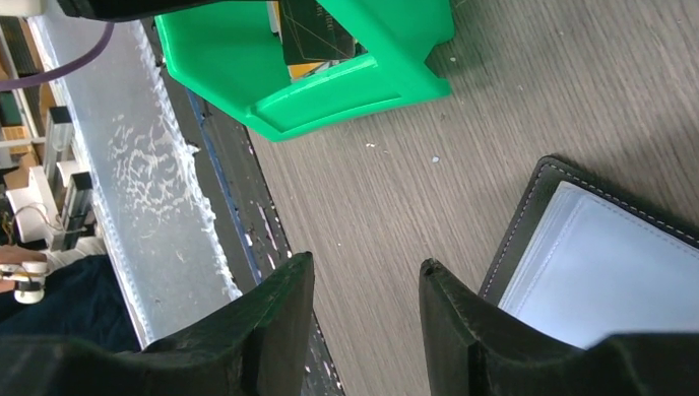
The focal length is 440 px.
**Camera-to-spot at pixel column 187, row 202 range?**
About 43.9 centimeters.

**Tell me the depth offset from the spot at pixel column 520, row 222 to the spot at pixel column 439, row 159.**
About 3.2 centimeters.

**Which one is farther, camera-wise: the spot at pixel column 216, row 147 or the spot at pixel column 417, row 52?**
The spot at pixel column 216, row 147.

